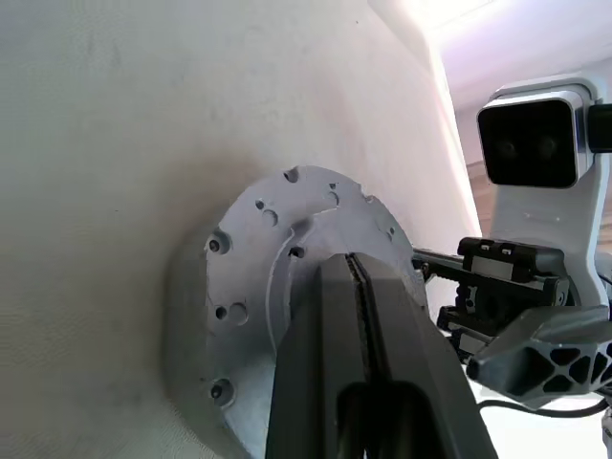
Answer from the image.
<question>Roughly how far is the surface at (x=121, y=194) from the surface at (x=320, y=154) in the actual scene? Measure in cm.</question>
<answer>roughly 12.4 centimetres</answer>
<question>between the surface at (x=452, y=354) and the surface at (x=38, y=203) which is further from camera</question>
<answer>the surface at (x=38, y=203)</answer>
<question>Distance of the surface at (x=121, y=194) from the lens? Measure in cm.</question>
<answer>roughly 10.7 centimetres</answer>
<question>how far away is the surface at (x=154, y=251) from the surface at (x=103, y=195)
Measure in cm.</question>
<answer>roughly 2.1 centimetres</answer>
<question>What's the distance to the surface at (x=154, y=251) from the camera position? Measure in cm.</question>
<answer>roughly 11.2 centimetres</answer>
